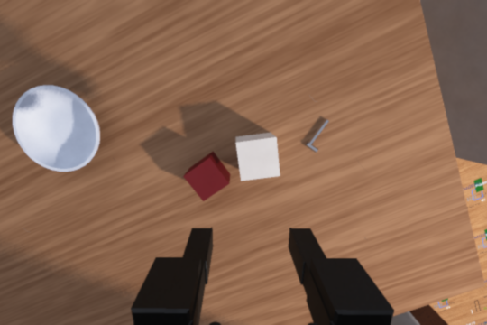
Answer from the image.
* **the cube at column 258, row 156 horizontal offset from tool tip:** 1.1 cm right.
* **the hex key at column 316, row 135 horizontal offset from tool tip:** 7.6 cm right.
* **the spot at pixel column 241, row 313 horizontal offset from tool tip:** 0.2 cm left.
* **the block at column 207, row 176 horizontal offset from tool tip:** 3.8 cm left.
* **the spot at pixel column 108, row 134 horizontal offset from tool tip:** 14.9 cm left.
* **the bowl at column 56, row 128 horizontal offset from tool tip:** 20.3 cm left.
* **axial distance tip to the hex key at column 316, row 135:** 11.2 cm.
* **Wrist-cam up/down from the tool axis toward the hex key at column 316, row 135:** Up.
